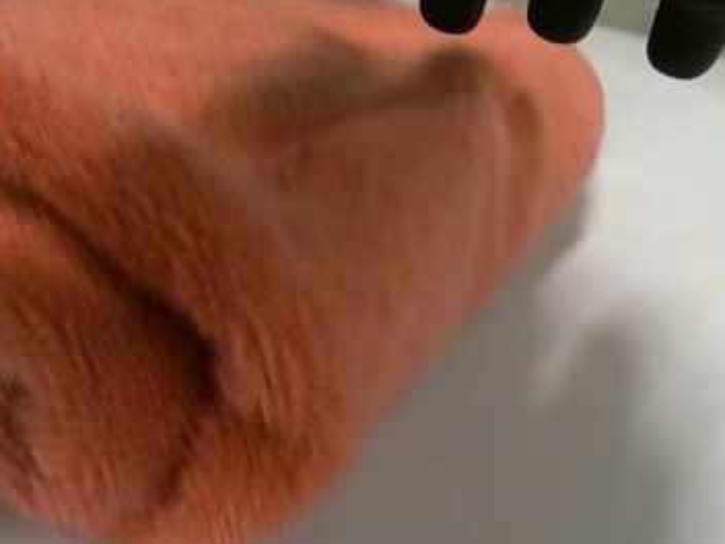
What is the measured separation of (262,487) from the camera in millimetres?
101

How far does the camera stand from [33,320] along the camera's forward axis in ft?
0.320

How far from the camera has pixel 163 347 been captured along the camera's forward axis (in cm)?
10.1

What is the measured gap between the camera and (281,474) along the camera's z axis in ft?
0.328
